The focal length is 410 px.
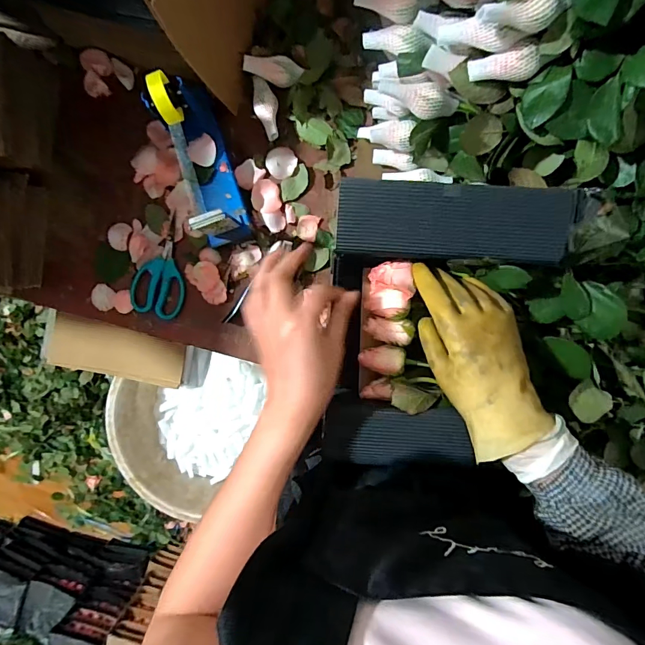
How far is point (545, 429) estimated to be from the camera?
1.145 ft

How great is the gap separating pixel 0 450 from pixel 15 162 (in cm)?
145.9

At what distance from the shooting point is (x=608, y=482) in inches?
13.07

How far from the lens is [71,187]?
57.0 cm

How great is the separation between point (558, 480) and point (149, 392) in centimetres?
112.7

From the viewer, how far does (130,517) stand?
1526 millimetres

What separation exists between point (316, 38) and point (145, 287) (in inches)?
16.01

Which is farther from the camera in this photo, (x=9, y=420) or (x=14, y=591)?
(x=9, y=420)

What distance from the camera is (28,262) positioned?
564 mm

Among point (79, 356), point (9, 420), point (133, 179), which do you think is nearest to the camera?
point (133, 179)

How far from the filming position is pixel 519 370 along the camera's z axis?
1.183 ft

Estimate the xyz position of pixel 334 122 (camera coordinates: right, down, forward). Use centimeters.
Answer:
(1.7, -27.0, 54.8)

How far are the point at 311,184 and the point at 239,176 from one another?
0.10 m

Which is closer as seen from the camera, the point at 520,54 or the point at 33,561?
the point at 520,54

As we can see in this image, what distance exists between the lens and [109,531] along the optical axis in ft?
5.04

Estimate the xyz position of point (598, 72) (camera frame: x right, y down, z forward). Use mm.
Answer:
(245, -222, 361)

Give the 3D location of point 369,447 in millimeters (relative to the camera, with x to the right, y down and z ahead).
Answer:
(46, 122, 398)

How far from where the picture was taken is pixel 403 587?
0.716 ft

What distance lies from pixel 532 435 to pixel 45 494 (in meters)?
1.80

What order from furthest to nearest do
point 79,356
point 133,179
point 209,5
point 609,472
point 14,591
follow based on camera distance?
point 14,591
point 79,356
point 133,179
point 209,5
point 609,472

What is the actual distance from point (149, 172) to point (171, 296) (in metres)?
0.17

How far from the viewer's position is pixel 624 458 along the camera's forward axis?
1.512 ft

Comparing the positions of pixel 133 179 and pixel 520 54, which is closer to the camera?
pixel 520 54
